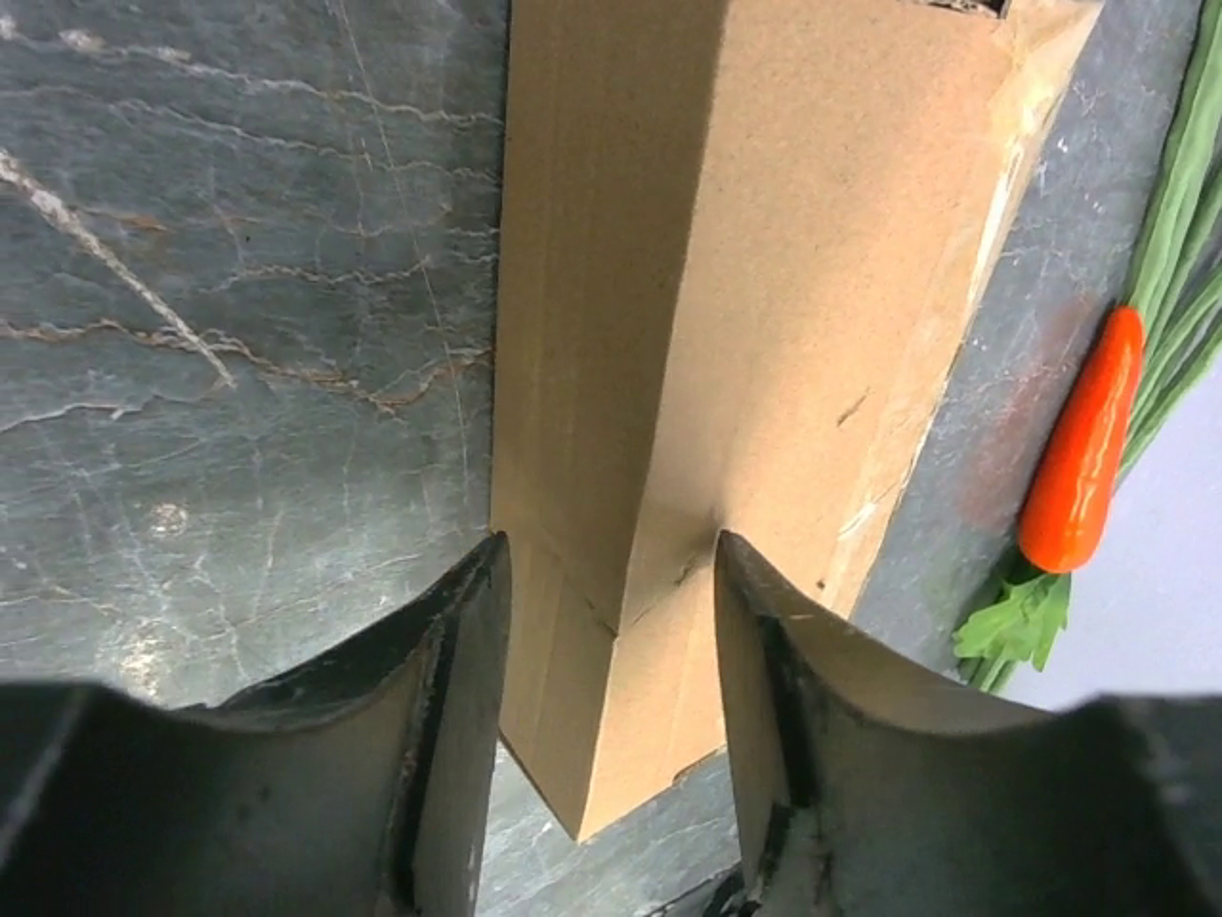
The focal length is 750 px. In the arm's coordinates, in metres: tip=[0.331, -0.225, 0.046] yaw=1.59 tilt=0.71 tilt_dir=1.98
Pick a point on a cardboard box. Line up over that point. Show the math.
Cardboard box: pixel (760, 191)
Spot straight below the gripper: (610, 558)
Offset right in the picture: about 0.013 m
Offset up in the picture: about 0.073 m
Picture right, in the arm's axes = (cos(yaw), sin(yaw)) = (cos(1.59), sin(1.59)) = (-0.019, 1.000)
Picture up, in the arm's axes = (-sin(yaw), cos(yaw)) = (-1.000, -0.019)
Move = offset right * picture right + offset up * picture up = 0.013 * (-0.019, 1.000) + 0.073 * (-1.000, -0.019) = (-0.073, 0.012) m
Target = tip + move = (0.331, -0.225) + (-0.073, 0.012) = (0.258, -0.213) m
Length of the move = sqrt((-0.073)^2 + 0.012^2) = 0.074 m
Already lined up (within 0.02 m)? 0.074 >= 0.02, so no
